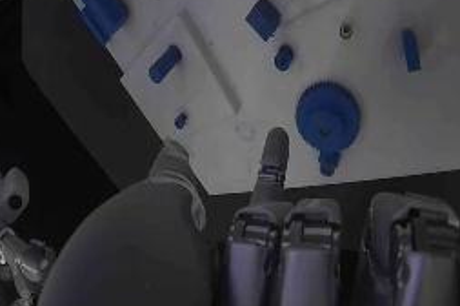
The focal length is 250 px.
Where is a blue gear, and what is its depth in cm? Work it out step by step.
Position in the image: (330, 117)
Edge pixels: (310, 88), (346, 148)
Size in pixels = √((346 - 310)² + (148 - 88)²) = 70 px
Actual size ≈ 5.5 cm
Depth = focal length × actual size / size in pixels = 250 × 5.5 / 70 = 19.6 cm
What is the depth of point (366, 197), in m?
0.250
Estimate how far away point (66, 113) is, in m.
0.554
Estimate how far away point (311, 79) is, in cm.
20.5
